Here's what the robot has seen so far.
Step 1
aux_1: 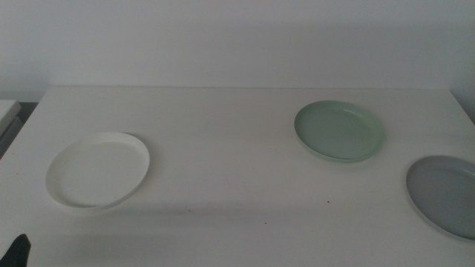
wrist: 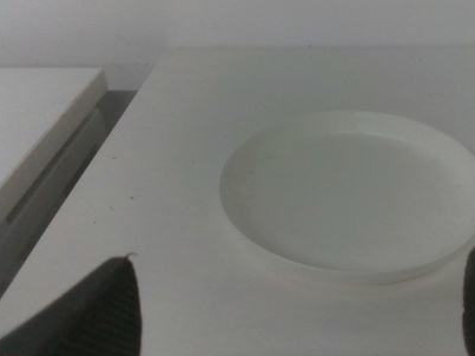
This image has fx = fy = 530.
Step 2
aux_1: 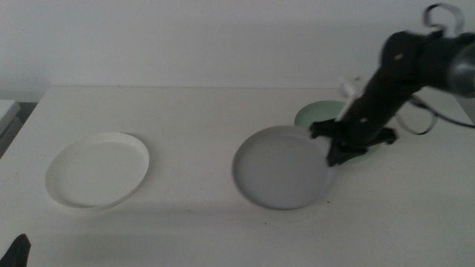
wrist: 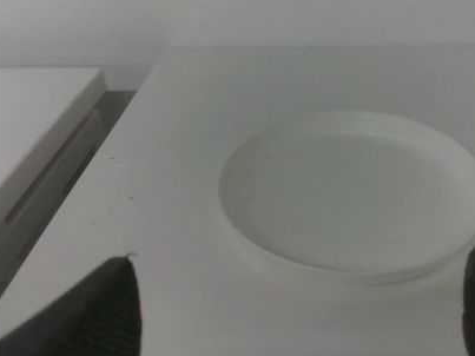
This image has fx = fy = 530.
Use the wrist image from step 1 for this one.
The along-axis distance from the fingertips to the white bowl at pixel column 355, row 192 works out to 25.1 cm.
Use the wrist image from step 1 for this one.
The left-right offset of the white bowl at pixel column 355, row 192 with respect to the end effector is 4.8 cm to the right.
